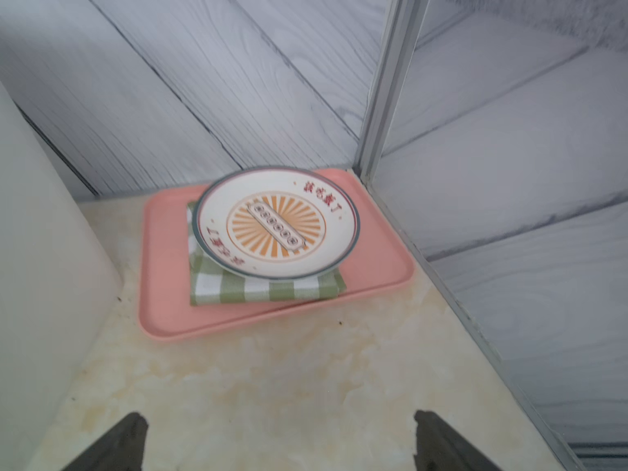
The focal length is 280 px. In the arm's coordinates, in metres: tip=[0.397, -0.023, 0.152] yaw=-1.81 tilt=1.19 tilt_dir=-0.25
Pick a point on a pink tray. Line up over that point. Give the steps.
Pink tray: pixel (167, 276)
Spot straight below the gripper: (278, 469)
Error right in the image ≈ -0.124 m
Error up in the image ≈ 0.157 m
Image right, in the arm's axes = (cos(yaw), sin(yaw)) = (cos(-1.81), sin(-1.81)) = (-0.237, -0.972)
Image up, in the arm's axes = (-sin(yaw), cos(yaw)) = (0.972, -0.237)
Move = error right · image right + error up · image up = -0.124 · (-0.237, -0.972) + 0.157 · (0.972, -0.237) = (0.182, 0.083) m
Target = tip + move = (0.397, -0.023) + (0.182, 0.083) = (0.579, 0.060) m
Length of the move = √(0.182² + 0.083²) = 0.200 m
Lined up before moving (within 0.02 m)? 0.200 ≥ 0.02, so no
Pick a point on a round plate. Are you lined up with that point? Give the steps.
Round plate: pixel (278, 221)
Spot straight below the gripper: (278, 469)
Error right in the image ≈ -0.005 m
Error up in the image ≈ 0.222 m
Image right, in the arm's axes = (cos(yaw), sin(yaw)) = (cos(-1.81), sin(-1.81)) = (-0.237, -0.972)
Image up, in the arm's axes = (-sin(yaw), cos(yaw)) = (0.972, -0.237)
Move = error right · image right + error up · image up = -0.005 · (-0.237, -0.972) + 0.222 · (0.972, -0.237) = (0.217, -0.048) m
Target = tip + move = (0.397, -0.023) + (0.217, -0.048) = (0.614, -0.071) m
Length of the move = √(0.217² + (-0.048)²) = 0.222 m
Lined up (within 0.02 m)? 0.222 ≥ 0.02, so no
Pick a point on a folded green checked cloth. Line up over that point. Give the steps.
Folded green checked cloth: pixel (260, 290)
Spot straight below the gripper: (278, 469)
Error right in the image ≈ -0.021 m
Error up in the image ≈ 0.132 m
Image right, in the arm's axes = (cos(yaw), sin(yaw)) = (cos(-1.81), sin(-1.81)) = (-0.237, -0.972)
Image up, in the arm's axes = (-sin(yaw), cos(yaw)) = (0.972, -0.237)
Move = error right · image right + error up · image up = -0.021 · (-0.237, -0.972) + 0.132 · (0.972, -0.237) = (0.133, -0.011) m
Target = tip + move = (0.397, -0.023) + (0.133, -0.011) = (0.530, -0.034) m
Length of the move = √(0.133² + (-0.011)²) = 0.133 m
Lined up before moving (within 0.02 m)? 0.133 ≥ 0.02, so no
